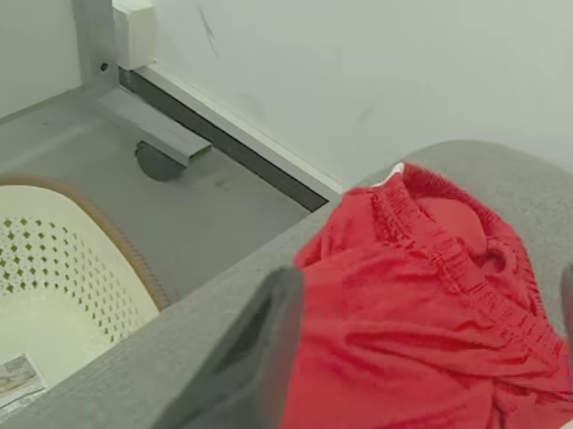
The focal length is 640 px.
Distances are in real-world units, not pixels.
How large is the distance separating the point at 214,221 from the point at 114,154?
0.190 m

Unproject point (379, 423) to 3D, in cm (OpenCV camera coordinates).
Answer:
(3.5, 8.0, 23.5)

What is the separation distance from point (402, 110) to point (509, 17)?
16.7cm

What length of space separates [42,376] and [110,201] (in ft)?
0.916

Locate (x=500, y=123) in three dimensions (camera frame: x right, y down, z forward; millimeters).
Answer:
(218, -95, 625)

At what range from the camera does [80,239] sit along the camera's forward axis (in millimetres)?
689

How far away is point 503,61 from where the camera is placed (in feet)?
1.961

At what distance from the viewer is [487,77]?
61.7cm

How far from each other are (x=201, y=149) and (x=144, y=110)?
9.8 cm

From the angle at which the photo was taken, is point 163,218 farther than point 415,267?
Yes

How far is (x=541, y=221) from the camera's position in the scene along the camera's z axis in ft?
1.300

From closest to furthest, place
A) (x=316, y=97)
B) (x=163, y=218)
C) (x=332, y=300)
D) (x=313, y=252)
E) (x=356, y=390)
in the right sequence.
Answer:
1. (x=356, y=390)
2. (x=332, y=300)
3. (x=313, y=252)
4. (x=316, y=97)
5. (x=163, y=218)

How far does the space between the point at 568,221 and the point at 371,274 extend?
183 mm

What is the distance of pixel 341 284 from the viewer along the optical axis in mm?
285

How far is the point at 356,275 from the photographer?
296mm

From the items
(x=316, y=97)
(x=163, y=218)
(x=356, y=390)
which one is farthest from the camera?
(x=163, y=218)

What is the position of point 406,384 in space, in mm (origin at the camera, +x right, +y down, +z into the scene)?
(48, 68, 246)

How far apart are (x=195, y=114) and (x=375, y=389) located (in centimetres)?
75.6

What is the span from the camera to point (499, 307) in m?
0.289

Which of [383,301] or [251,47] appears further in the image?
[251,47]

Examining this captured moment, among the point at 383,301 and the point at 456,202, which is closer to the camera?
the point at 383,301

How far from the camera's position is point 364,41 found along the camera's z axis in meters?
0.706

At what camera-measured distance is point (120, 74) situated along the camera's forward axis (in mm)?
972
